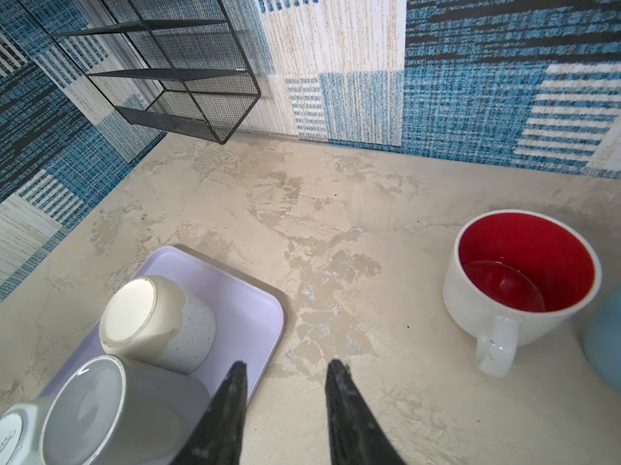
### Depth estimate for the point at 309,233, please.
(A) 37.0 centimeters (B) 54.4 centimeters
(A) 37.0 centimeters

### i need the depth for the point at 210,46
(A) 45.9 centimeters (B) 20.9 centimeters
(A) 45.9 centimeters

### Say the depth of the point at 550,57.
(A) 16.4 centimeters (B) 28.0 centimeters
(B) 28.0 centimeters

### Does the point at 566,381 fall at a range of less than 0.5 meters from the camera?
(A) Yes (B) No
(A) Yes

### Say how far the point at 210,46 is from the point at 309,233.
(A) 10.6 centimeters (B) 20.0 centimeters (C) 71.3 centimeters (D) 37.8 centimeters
(D) 37.8 centimeters

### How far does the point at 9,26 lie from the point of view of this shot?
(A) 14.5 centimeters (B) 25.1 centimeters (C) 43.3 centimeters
(C) 43.3 centimeters

